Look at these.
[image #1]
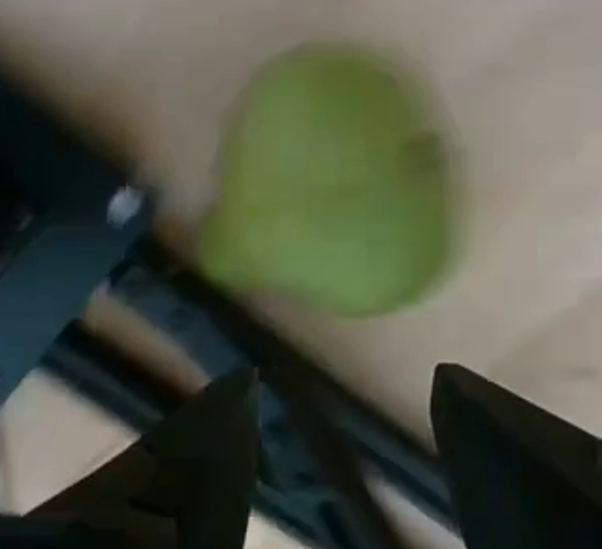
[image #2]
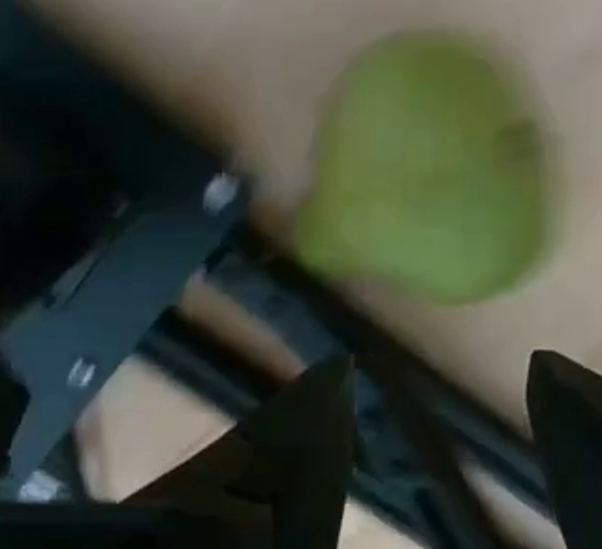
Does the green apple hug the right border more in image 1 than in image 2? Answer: no
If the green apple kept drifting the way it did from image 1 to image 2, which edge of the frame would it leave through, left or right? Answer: right
